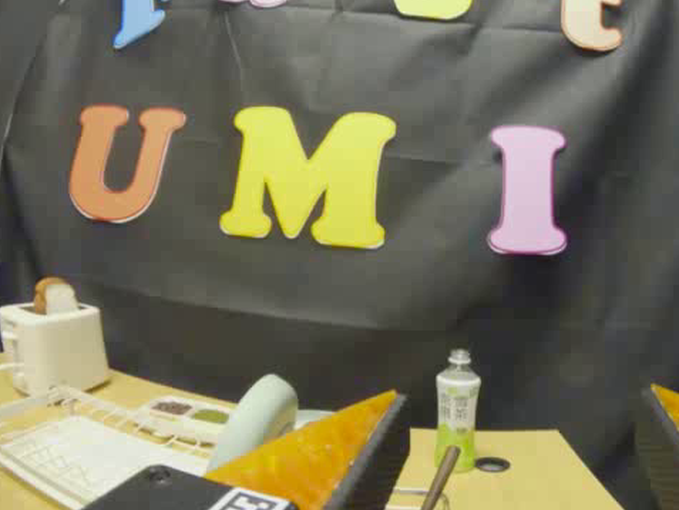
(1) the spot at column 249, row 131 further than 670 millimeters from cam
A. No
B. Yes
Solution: B. Yes
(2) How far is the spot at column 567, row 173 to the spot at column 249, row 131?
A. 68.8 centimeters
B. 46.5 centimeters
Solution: A. 68.8 centimeters
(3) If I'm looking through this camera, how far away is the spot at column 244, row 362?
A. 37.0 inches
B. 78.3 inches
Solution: A. 37.0 inches
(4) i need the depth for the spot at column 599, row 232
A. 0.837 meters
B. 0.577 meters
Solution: A. 0.837 meters
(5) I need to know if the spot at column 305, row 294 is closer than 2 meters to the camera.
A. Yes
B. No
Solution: A. Yes
